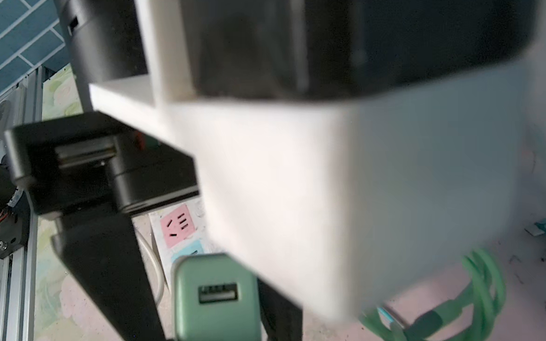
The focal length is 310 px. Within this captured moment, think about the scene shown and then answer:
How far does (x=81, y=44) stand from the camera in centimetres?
8.6

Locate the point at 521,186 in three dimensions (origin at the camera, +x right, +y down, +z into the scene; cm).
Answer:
(18.0, 1.1, 27.1)

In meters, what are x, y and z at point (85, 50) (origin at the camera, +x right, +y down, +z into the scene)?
(-0.056, -0.033, 0.085)

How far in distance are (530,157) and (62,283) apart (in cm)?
48.6

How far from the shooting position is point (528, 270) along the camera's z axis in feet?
0.816

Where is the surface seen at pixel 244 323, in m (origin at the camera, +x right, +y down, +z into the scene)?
(-0.009, 0.041, 0.089)

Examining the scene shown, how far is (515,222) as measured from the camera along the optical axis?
0.859 ft

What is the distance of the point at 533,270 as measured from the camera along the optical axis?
24.8 cm

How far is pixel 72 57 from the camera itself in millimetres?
93

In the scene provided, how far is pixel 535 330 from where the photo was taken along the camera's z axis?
0.767ft

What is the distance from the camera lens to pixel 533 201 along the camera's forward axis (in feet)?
0.871

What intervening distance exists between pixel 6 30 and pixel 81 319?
0.555 metres

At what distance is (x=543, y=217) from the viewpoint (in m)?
0.260

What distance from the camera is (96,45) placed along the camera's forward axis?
84mm
